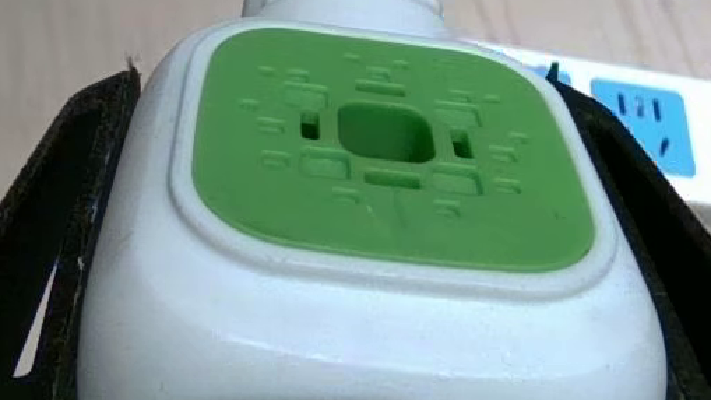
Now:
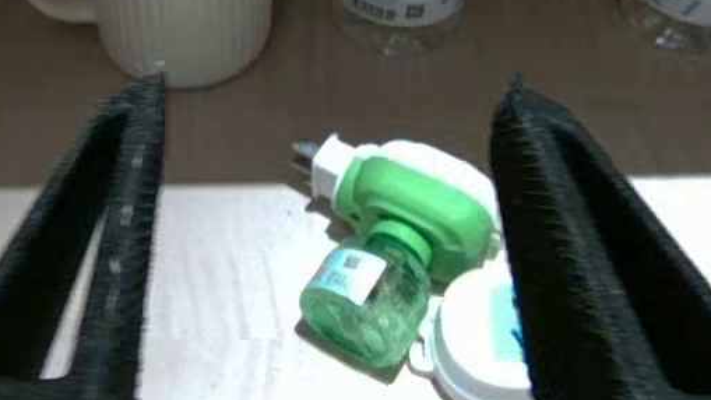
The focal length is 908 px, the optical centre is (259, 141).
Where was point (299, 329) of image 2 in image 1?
hidden
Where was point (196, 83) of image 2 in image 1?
out of view
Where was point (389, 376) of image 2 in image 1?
hidden
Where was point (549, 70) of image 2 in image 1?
out of view
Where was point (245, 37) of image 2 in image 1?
out of view
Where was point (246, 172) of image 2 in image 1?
out of view
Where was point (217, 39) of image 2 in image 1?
out of view
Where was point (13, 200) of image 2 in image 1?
out of view
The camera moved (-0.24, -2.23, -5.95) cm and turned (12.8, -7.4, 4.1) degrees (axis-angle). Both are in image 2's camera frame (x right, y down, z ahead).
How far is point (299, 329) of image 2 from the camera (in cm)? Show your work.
In image 1: hidden, so can't triangulate
Depth by eye ≈ 36.8 cm
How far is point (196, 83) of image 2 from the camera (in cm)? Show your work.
In image 1: out of view, so can't triangulate
Depth by eye ≈ 44.6 cm
